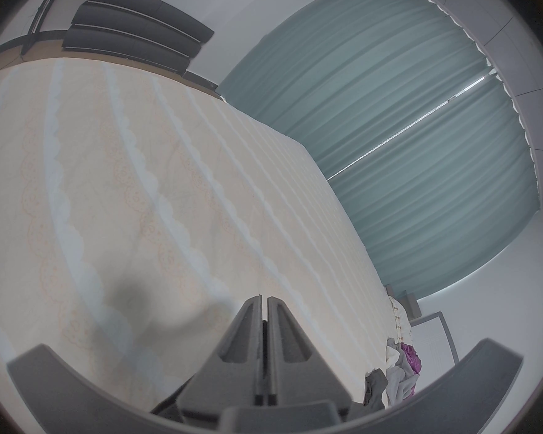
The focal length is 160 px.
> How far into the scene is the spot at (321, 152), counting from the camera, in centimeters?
139.3
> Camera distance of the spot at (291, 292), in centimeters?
19.9
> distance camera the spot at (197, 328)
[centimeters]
9.4
